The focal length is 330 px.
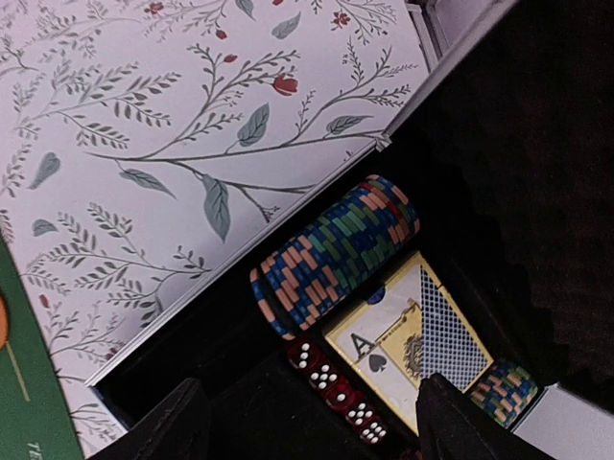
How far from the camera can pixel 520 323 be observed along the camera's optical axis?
155 mm

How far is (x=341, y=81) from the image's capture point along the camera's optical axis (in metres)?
0.200

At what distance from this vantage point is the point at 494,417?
0.145 metres

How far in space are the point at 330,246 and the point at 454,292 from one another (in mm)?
76

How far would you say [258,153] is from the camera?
0.618 ft

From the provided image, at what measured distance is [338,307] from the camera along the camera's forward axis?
160mm

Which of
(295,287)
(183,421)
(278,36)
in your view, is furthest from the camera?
(278,36)

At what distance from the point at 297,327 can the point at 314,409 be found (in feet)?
0.183

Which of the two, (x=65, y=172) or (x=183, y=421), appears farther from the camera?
(x=65, y=172)

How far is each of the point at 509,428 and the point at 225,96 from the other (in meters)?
0.285

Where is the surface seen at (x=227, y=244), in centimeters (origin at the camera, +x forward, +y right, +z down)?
(18.1, -4.5, 1.0)

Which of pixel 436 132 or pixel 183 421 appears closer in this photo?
pixel 183 421

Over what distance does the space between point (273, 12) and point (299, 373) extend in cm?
23.6

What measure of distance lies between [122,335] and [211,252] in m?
0.077

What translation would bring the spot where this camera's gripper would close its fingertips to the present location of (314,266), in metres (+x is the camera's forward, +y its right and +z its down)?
(0.047, 0.001, -0.035)

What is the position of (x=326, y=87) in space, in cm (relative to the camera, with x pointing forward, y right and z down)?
(19.8, 1.2, -9.1)

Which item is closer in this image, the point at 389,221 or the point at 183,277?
the point at 389,221

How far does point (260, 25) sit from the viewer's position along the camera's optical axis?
7.82 inches

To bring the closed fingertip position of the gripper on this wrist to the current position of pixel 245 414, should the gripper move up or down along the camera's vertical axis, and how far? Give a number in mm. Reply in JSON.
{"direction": "down", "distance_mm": 47}

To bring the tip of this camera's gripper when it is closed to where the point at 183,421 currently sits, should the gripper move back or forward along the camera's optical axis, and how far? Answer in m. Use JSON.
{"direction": "back", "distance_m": 0.017}

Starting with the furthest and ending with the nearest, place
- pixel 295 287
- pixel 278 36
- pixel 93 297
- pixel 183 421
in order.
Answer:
pixel 278 36, pixel 93 297, pixel 295 287, pixel 183 421

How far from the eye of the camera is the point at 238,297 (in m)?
0.155

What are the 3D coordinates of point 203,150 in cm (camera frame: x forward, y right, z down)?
(18.5, -6.2, -4.6)

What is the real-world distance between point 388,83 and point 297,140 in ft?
0.253

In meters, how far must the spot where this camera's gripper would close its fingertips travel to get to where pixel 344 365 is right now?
0.075

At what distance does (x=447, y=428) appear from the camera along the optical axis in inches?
2.82

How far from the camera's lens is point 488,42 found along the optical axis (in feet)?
0.234
